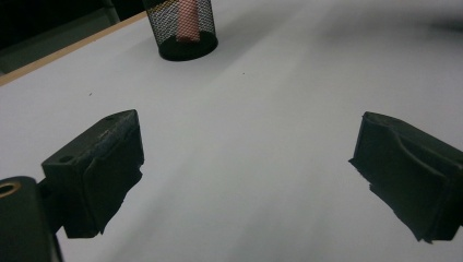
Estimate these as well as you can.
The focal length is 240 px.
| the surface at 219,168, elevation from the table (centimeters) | 0 |
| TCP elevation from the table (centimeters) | 6 |
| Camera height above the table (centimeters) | 14 |
